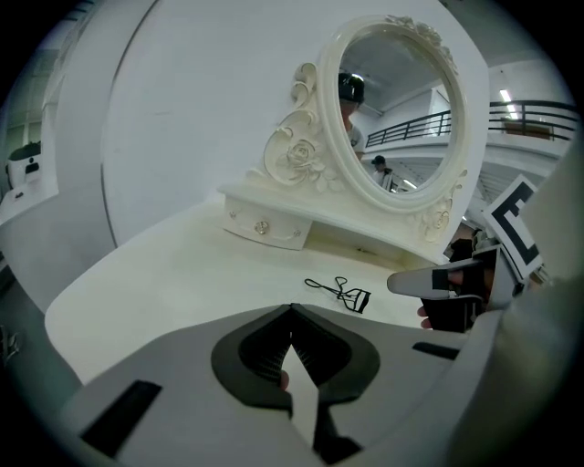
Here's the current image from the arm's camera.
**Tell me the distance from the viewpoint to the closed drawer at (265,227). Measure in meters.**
0.246

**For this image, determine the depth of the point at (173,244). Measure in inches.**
7.2

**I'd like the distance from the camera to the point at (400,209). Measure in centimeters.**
33.2

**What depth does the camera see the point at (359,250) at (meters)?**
0.391

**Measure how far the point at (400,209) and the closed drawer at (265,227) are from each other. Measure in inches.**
14.7

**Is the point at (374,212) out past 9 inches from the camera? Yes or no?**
yes

